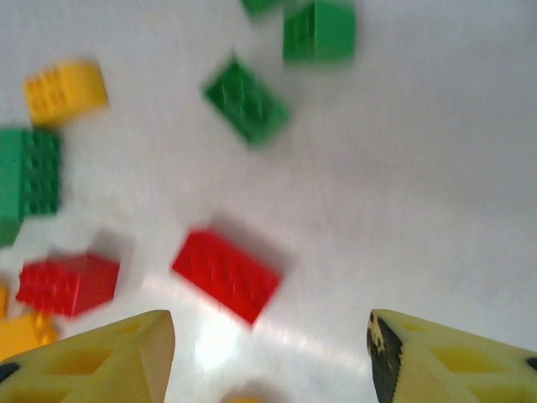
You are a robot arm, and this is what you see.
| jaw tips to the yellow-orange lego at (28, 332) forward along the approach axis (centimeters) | 11.0 |
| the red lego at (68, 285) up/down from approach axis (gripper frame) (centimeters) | down: 6.5 |
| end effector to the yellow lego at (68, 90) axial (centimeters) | 16.9 |
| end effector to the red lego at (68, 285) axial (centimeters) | 9.3 |
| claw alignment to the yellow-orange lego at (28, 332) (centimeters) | left: 18.1, then down: 12.5 |
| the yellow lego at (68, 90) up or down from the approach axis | up |
